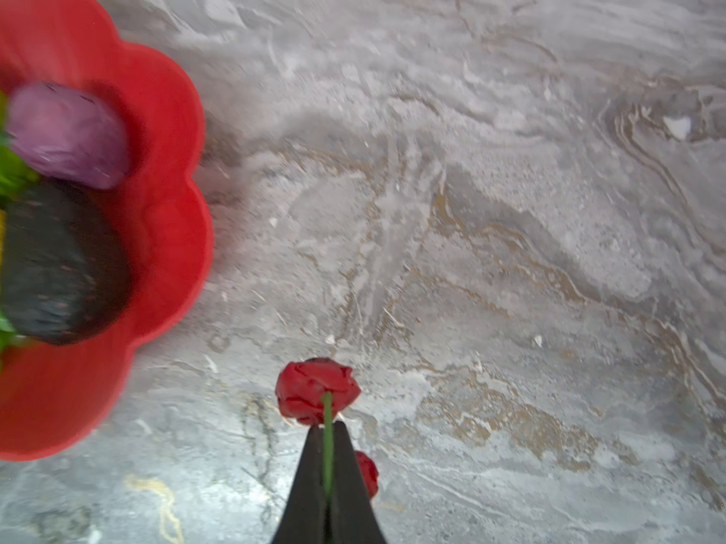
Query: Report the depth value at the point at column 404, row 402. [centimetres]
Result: About 20.8 centimetres.
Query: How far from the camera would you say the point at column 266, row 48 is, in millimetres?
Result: Its depth is about 219 millimetres.
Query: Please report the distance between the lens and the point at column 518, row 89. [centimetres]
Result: About 24.8 centimetres.
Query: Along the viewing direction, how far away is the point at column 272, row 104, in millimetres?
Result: Roughly 215 millimetres.
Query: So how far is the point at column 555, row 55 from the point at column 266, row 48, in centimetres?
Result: approx 22.3 centimetres
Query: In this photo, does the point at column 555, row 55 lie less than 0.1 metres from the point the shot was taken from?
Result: No.
